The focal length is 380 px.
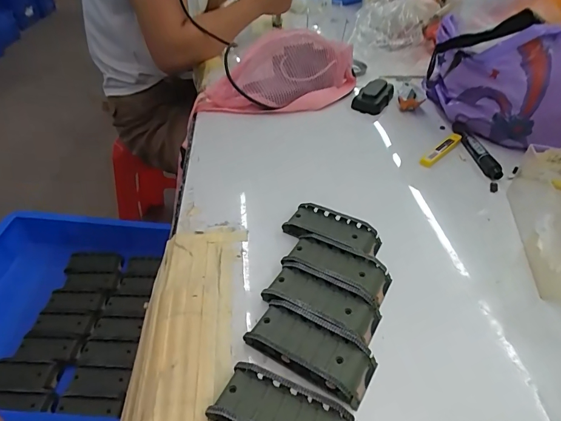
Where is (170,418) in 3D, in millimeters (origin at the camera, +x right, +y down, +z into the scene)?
(-74, 141, 260)

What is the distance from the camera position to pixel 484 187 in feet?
1.632

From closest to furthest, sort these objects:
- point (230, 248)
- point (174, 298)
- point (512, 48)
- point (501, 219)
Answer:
point (174, 298)
point (230, 248)
point (501, 219)
point (512, 48)

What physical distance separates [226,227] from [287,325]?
14.3 cm

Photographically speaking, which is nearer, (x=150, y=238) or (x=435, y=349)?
(x=435, y=349)

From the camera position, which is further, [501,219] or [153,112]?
[153,112]

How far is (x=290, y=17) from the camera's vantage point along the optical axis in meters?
1.147

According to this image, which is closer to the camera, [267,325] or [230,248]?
[267,325]

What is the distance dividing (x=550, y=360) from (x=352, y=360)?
16.7 cm

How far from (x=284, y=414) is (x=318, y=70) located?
568 mm

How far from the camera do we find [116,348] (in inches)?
23.80

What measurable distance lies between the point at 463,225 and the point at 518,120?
211 mm

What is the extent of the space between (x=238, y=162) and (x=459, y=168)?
0.353m

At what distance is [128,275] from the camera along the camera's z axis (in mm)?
718

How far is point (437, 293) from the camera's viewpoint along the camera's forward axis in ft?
1.182

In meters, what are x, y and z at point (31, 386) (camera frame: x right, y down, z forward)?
(-0.361, 0.255, 0.556)

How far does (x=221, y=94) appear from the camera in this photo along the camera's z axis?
24.57 inches

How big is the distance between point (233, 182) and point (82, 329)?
34.8 cm

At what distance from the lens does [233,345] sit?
310 millimetres

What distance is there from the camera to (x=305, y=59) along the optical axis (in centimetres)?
67.3

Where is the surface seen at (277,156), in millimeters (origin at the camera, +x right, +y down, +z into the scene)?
(-5, -96, 675)

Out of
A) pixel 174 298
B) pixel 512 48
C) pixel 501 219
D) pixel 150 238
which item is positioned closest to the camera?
pixel 174 298

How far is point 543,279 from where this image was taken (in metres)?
0.376
